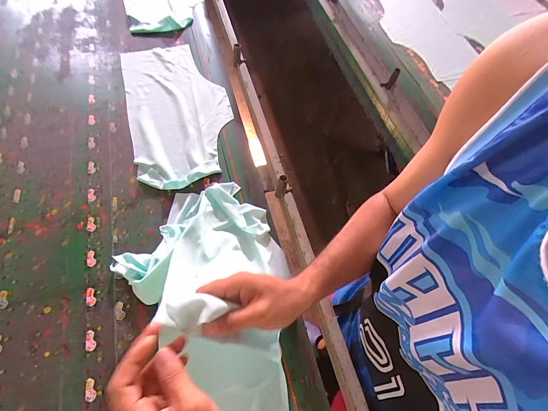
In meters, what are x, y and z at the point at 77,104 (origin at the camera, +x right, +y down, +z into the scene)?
(-0.538, -0.277, 0.749)

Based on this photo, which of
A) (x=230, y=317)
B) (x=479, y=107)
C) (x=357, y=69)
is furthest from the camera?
(x=357, y=69)

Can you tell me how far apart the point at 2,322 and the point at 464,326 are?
2.357 feet

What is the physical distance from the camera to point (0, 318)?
501mm

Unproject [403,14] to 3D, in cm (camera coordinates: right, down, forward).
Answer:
(51.9, -76.8, 109.9)

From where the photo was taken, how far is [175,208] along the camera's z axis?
1.998 ft

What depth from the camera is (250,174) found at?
0.669 meters

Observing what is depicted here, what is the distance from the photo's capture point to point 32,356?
47.6cm

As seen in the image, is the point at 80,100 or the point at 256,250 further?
the point at 80,100

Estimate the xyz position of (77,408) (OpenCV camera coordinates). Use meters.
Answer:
(-0.317, 0.329, 0.443)

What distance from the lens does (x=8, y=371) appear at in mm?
464

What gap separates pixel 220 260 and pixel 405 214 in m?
0.342

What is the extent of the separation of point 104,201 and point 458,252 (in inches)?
26.12

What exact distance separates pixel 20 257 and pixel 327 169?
160.1 cm

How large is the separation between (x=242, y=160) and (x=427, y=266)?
0.506 metres

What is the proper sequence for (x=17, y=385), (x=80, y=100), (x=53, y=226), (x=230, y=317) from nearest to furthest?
(x=230, y=317)
(x=17, y=385)
(x=53, y=226)
(x=80, y=100)

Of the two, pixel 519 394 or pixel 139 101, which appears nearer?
pixel 519 394

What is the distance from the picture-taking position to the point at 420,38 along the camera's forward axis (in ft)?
3.605

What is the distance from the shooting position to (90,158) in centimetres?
66.8

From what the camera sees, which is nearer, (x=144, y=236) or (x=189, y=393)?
(x=189, y=393)

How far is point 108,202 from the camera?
0.617 metres

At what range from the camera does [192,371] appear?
1.457 feet

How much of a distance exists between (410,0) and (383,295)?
133.2 cm
